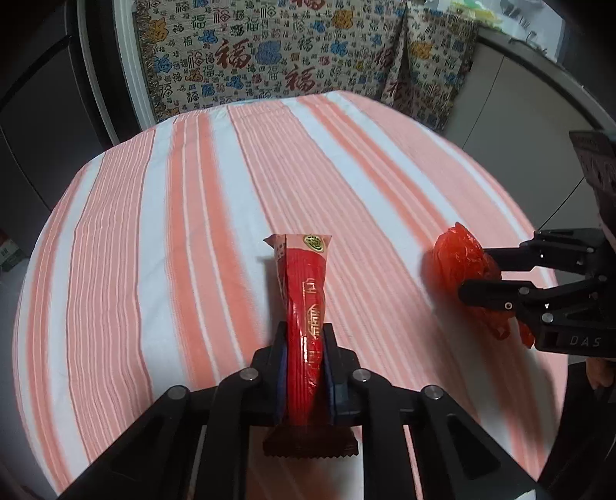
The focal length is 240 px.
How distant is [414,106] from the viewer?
707mm

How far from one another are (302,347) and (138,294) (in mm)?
121

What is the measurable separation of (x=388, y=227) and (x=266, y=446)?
171mm

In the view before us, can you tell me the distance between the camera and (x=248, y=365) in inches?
4.81

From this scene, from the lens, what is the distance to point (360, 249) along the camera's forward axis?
0.170m

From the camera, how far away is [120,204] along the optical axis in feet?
0.572

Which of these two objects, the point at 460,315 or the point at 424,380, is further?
the point at 460,315

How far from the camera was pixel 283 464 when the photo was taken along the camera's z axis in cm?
9.6

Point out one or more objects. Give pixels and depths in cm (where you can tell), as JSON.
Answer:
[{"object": "bag", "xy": [458, 262], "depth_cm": 13.0}, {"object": "long red snack wrapper", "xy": [307, 300], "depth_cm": 10.9}, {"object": "dark cabinet", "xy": [35, 127]}]

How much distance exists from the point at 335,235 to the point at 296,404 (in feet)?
0.398

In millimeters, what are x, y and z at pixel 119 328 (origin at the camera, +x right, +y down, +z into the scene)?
(-126, 42, 122)

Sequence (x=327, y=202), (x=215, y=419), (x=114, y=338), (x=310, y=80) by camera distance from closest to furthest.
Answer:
(x=215, y=419) → (x=114, y=338) → (x=327, y=202) → (x=310, y=80)

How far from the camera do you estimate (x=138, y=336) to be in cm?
12.2

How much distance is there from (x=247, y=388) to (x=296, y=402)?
0.082 feet

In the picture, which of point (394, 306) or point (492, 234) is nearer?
point (394, 306)

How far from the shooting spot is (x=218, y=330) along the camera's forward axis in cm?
13.1

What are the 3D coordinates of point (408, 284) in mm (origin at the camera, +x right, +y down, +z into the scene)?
(75, 12, 159)

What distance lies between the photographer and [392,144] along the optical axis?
24.8 cm
